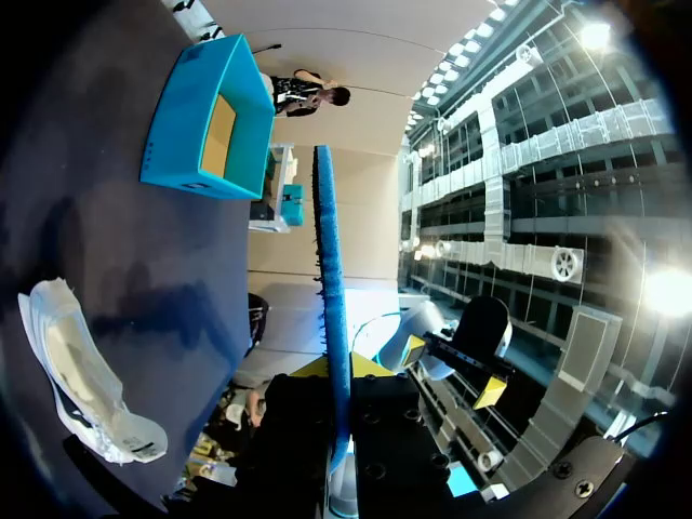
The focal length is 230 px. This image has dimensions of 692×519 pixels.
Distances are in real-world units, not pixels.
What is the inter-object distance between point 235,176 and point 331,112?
6.571ft

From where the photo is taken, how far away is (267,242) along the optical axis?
7.598 feet

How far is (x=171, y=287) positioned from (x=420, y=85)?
243.1cm

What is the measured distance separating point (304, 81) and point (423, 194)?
5.146 meters

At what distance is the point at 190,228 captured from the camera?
18.45 inches

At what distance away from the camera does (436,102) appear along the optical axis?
4.539 meters

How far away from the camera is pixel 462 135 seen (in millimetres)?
4411

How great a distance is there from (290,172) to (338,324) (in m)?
2.182

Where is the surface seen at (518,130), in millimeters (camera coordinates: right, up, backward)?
(3249, 2509, -2744)

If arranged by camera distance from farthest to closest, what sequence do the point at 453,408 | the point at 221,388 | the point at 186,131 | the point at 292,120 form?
the point at 453,408 → the point at 292,120 → the point at 221,388 → the point at 186,131

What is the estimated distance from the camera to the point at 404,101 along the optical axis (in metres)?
1.904

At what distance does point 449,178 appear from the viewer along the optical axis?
15.754 feet

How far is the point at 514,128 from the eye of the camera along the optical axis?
9.255 ft

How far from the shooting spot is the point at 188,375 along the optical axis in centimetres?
43.8

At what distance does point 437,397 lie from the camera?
4860mm

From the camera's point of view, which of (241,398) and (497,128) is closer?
(241,398)

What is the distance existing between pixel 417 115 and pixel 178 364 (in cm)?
696.5

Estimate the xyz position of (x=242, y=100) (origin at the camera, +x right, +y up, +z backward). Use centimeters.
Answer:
(-29.3, 47.9, -48.7)

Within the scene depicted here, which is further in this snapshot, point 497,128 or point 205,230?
point 497,128

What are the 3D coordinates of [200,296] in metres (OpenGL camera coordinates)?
(-0.394, -0.087, -0.537)

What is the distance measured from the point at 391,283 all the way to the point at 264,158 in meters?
2.058

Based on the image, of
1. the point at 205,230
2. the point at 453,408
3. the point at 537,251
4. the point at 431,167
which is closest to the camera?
the point at 205,230

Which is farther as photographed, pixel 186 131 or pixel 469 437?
pixel 469 437
